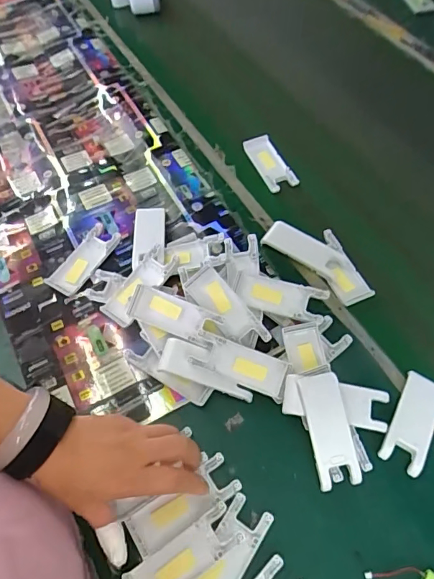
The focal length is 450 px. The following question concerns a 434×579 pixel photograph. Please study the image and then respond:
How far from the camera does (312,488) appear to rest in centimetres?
42.9

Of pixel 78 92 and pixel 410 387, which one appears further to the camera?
pixel 78 92

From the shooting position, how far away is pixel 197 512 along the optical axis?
1.363 feet

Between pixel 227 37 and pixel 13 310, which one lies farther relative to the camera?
pixel 227 37

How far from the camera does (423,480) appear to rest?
0.429 m

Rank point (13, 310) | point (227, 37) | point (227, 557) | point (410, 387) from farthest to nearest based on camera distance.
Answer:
point (227, 37)
point (13, 310)
point (410, 387)
point (227, 557)

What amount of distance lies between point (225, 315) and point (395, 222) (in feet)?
1.732

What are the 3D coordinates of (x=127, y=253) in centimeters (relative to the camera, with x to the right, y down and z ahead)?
(-11.7, -4.7, 59.1)

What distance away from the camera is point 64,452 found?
359 mm

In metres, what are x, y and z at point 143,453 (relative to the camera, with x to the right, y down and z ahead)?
(-0.061, 0.137, 0.377)

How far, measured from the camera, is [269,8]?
100.7 cm

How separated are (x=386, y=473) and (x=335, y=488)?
0.051 m

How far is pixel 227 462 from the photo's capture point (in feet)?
1.468

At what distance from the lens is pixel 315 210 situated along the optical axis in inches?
35.95

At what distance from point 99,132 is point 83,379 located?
40.5 cm

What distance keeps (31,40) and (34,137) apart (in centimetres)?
27.7

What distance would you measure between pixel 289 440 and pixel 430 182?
594 mm

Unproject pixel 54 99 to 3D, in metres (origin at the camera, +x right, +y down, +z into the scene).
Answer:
(-0.277, -0.325, 0.774)

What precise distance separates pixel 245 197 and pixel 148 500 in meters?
0.396

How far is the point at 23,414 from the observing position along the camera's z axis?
36.4 centimetres

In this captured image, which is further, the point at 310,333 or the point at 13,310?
the point at 13,310

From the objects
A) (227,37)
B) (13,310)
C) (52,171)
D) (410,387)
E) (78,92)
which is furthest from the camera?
(227,37)

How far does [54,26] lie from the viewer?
873mm
